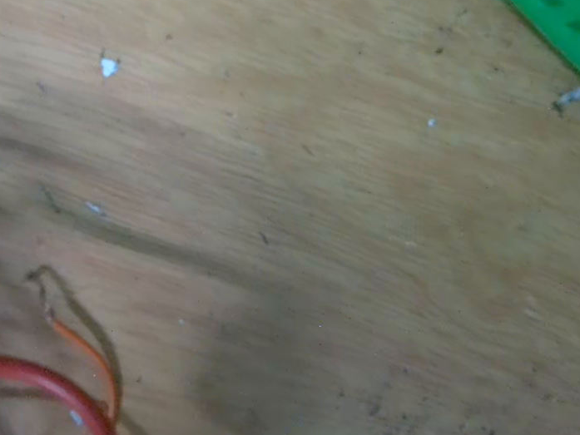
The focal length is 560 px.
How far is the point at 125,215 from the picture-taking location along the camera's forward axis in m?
0.121

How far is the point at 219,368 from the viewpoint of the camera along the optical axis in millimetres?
129

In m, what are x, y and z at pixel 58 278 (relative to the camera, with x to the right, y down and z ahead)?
(-0.050, 0.013, 0.116)

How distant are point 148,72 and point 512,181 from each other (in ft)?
0.289

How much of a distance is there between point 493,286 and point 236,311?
0.060 m

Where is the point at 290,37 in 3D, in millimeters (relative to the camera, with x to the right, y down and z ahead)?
(-1, -39, 132)

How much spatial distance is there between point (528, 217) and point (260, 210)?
0.208ft

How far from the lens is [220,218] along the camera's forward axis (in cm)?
12.8

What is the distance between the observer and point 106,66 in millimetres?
118

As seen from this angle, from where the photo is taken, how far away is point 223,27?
126 mm

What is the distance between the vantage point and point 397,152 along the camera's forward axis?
142 millimetres

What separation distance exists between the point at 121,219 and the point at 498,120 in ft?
0.298

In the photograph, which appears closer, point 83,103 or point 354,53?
point 83,103

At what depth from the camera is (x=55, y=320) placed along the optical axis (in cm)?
11.6

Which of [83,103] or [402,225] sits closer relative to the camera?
[83,103]

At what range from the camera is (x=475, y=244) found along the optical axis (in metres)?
0.149

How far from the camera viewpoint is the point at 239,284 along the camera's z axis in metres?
0.130

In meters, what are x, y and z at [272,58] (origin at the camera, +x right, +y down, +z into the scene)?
(-0.005, -0.034, 0.131)

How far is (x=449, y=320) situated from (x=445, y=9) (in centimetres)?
6.8

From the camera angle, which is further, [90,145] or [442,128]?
[442,128]
